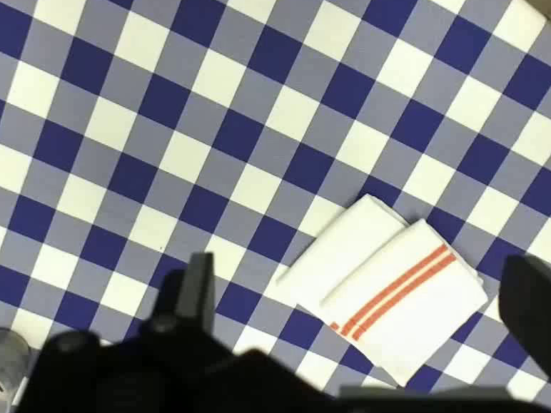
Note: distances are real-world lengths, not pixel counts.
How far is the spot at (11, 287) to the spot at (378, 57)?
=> approx. 47.0 cm
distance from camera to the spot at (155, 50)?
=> approx. 51.5 cm
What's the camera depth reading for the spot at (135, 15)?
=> approx. 50.6 cm
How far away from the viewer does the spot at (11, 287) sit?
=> approx. 58.1 cm
